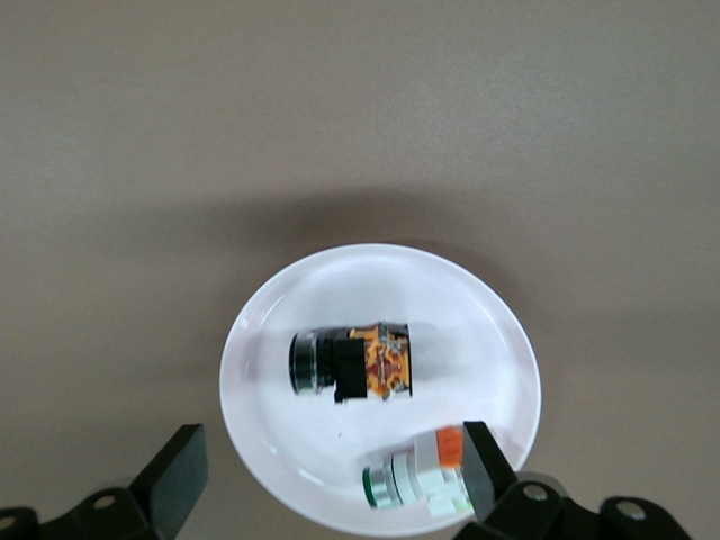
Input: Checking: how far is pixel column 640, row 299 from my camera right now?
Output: About 9.4 inches.
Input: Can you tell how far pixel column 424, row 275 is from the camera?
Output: I'd estimate 9.6 inches.
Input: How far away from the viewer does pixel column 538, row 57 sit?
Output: That's 8.6 inches.
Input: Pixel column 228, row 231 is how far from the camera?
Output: Approximately 10.0 inches.
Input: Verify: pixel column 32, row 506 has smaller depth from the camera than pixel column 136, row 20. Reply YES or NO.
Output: NO.
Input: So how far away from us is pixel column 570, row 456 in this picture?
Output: 10.4 inches, roughly.
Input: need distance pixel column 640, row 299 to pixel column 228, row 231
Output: About 9.3 inches.
